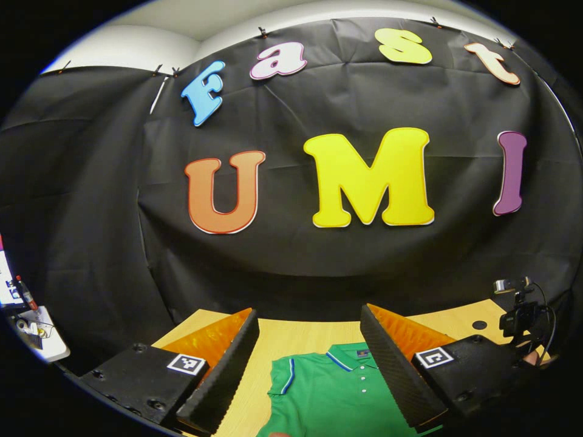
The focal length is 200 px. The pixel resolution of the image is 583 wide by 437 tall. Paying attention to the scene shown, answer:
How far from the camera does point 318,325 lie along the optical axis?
1.583 feet

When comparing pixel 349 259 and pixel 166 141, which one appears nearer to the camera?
pixel 349 259

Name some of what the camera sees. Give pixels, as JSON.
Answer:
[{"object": "stand", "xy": [520, 312]}]

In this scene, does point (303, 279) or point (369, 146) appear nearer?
point (369, 146)

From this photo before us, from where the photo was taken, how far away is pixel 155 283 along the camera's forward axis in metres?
0.61

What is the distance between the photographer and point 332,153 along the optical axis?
0.45m

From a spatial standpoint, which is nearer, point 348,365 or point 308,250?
point 348,365

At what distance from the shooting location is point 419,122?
35.9 cm

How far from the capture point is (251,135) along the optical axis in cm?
51.7

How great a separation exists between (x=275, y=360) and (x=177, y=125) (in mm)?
913

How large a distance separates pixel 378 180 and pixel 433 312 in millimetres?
473

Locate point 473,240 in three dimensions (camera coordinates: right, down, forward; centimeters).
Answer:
(51.3, 7.1, 36.8)

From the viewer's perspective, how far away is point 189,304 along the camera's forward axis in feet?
2.13

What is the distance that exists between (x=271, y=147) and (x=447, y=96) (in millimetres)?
543

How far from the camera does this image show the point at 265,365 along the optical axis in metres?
0.34

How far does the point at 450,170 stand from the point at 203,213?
0.72 m

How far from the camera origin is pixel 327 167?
1.512 feet

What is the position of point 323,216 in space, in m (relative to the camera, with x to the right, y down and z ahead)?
(0.079, -0.004, 0.481)
